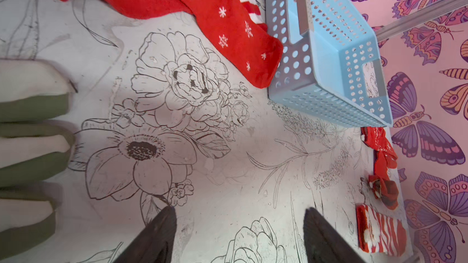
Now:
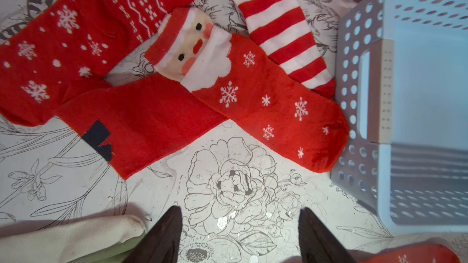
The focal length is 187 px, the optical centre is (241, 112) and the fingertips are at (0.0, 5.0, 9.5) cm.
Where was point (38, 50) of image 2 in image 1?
out of view
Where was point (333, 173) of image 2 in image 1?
[270, 88]
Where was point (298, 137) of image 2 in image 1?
[246, 52]
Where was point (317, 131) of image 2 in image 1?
[258, 55]
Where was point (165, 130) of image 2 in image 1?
out of view
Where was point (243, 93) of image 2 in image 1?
out of view
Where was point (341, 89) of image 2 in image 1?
[273, 27]
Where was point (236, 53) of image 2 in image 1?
out of view
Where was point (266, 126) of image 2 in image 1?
[222, 35]
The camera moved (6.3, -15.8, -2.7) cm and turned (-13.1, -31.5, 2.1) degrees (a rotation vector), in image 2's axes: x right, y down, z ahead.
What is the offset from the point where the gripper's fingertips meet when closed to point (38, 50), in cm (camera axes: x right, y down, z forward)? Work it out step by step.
Match in image 1: out of view, so can't triangulate
Depth ≈ 18.4 cm
Right of the camera ≈ -20.0 cm
Down from the camera ≈ -5.7 cm
From the fingertips = (right, down, depth) - fingertips = (-20.0, -5.7, 18.4) - (0.0, 5.0, 9.5) = (-20.0, -10.7, 8.9) cm
Is that point where the fingertips would close? no
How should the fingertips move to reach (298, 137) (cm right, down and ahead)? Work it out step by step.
Match in image 1: (246, 52)
Lens distortion: small
With the camera's turn undone = (246, 52) rotated by (13.1, 31.5, -2.1) degrees = (367, -22)
Shift in y = -22 - 137 = -159 px
Pixels from centre = -22 - 112 = -134 px
Depth = (focal length × move down - pixels from centre × move ahead) / shift = (187 × (-15.8) - (-134) × (-2.7)) / (-159) = (-2954.6 - 361.8) / (-159) = -3316.4 / (-159) = 20.9 cm
Right of the camera ≈ 6.4 cm
Down from the camera ≈ 2.6 cm
From the fingertips = (right, down, depth) - fingertips = (6.4, 2.6, 20.9) - (0.0, 5.0, 9.5) = (6.4, -2.4, 11.4) cm
Is that point where the fingertips would close? no
